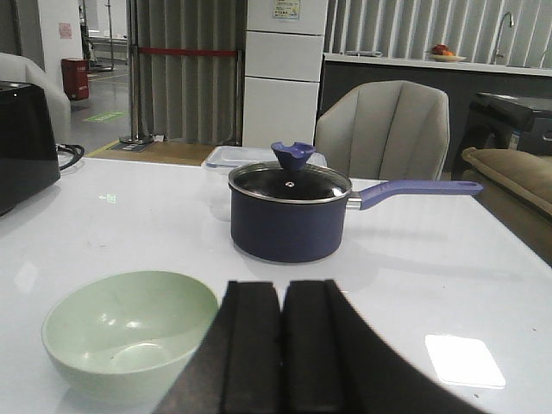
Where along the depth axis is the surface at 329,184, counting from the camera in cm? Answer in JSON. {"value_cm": 58.9}
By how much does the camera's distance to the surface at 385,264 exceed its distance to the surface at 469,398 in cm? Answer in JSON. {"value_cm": 22.1}
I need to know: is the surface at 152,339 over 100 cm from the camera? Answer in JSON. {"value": false}
